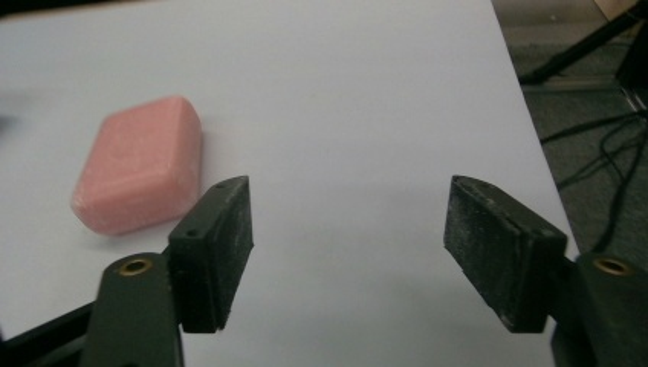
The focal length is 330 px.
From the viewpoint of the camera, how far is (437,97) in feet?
0.63

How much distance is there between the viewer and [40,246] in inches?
6.75

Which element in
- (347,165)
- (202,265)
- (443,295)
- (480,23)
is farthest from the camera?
(480,23)

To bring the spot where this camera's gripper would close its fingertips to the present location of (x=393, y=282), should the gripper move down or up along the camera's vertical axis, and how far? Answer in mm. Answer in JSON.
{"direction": "down", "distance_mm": 30}

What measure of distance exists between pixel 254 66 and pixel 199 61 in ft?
0.20

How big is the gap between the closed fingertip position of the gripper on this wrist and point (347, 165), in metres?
0.06

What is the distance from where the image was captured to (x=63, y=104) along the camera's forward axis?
0.925ft

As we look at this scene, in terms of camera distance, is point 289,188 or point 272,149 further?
point 272,149

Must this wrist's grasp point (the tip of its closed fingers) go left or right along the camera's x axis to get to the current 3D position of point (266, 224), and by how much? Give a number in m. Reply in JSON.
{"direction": "left", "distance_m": 0.035}

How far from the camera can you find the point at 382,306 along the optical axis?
4.68 inches

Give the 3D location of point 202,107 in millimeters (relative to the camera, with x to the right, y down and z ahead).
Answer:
(-85, -53, 233)

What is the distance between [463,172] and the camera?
15.3cm

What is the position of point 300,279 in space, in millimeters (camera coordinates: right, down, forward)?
(-9, 38, 132)

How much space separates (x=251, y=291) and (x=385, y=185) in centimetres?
7.5

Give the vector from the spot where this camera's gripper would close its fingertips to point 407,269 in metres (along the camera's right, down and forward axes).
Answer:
(0.023, 0.026, 0.014)

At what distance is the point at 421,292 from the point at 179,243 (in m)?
0.09

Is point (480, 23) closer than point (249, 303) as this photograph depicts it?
No

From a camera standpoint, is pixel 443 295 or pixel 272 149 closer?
pixel 443 295

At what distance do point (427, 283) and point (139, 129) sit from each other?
15.9 cm

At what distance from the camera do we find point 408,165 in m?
0.16

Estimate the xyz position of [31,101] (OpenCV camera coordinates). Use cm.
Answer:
(-26.9, -7.5, 30.3)

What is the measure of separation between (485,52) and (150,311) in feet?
0.76

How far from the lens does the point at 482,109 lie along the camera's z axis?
7.00 inches

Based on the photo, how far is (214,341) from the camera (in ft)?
0.40

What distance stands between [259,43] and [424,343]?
0.868ft

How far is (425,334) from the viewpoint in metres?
0.11

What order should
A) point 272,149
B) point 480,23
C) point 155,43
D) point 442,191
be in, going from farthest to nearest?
point 155,43
point 480,23
point 272,149
point 442,191
